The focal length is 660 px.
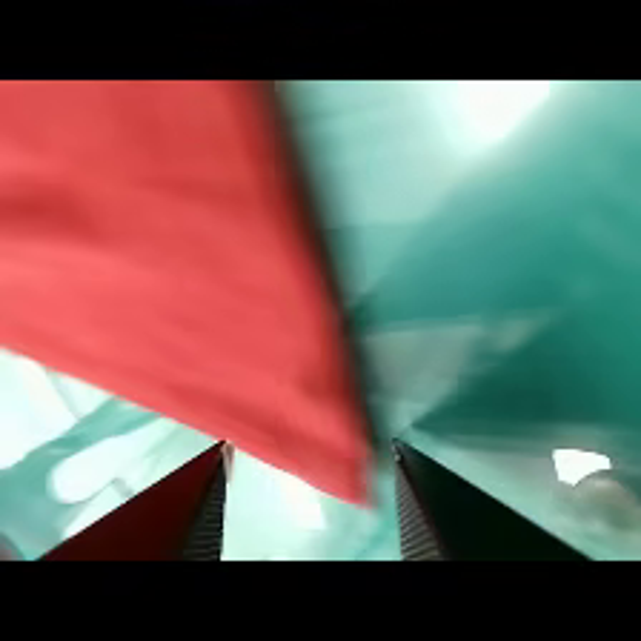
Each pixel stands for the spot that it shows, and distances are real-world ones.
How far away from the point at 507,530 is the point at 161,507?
0.063 meters

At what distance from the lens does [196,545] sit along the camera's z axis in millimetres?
131

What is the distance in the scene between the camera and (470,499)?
13.2 cm

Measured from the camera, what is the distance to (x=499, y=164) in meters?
0.129

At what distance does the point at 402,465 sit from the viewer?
165 millimetres

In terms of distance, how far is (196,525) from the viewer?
0.129 meters

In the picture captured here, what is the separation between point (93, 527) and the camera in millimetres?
115

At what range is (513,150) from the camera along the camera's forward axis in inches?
4.98

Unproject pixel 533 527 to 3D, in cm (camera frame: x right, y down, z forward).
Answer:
(4.6, 3.1, 11.9)

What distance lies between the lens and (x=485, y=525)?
12.1cm

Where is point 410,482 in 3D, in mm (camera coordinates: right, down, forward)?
(32, 30, 158)

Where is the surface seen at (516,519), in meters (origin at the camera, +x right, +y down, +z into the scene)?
(0.044, 0.030, 0.122)

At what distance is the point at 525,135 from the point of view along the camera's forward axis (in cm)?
12.4

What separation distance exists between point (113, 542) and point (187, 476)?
1.26 inches
